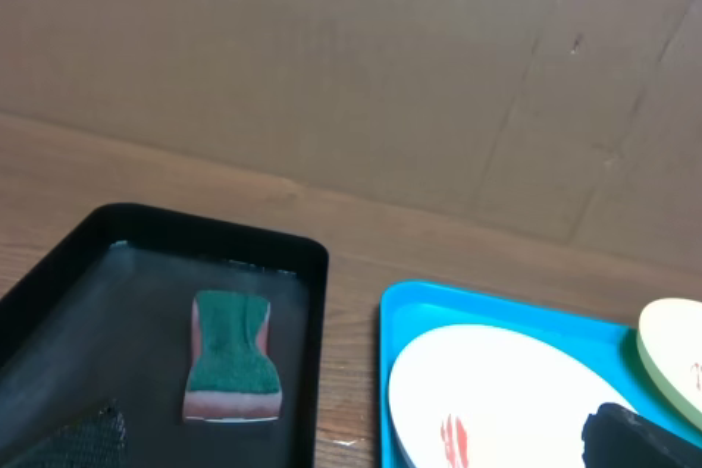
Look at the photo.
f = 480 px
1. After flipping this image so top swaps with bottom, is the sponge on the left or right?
Left
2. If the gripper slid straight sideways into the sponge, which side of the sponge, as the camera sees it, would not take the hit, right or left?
Left
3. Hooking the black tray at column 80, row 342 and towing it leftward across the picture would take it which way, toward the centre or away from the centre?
Away from the centre
